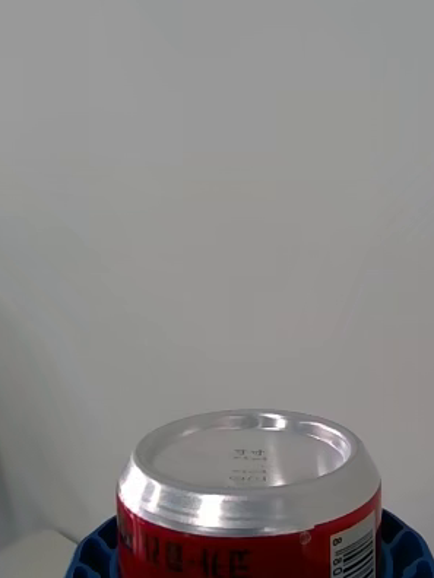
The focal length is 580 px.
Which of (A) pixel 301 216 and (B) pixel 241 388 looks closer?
(A) pixel 301 216

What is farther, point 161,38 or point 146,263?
point 146,263

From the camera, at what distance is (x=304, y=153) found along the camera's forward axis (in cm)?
25.2

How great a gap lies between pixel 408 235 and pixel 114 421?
1.064 ft

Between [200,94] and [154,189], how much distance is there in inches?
2.66

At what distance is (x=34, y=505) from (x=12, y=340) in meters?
0.26

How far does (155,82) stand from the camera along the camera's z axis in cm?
30.1

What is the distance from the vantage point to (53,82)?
0.36 meters

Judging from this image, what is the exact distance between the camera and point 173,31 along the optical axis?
0.28m

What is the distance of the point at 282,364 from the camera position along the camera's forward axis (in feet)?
1.01

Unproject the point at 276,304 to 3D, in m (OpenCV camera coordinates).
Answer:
(0.031, 0.008, 0.295)

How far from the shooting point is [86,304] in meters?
0.43

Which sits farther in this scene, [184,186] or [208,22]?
[184,186]

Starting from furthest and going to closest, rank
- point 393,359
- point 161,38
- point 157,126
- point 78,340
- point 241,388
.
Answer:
point 78,340, point 241,388, point 157,126, point 161,38, point 393,359

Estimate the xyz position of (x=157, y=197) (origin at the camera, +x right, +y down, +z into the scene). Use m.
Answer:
(-0.033, -0.051, 0.332)

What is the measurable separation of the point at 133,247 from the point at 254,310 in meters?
0.10

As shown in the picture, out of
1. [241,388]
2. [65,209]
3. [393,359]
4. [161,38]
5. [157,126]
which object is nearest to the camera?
[393,359]

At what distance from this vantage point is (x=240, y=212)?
29.0 cm

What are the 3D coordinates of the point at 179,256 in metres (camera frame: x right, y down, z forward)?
(-0.022, -0.018, 0.337)

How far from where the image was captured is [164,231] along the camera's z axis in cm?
33.8

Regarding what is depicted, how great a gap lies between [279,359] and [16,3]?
26.5 cm

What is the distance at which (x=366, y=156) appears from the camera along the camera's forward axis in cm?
23.1

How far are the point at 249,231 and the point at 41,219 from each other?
206mm
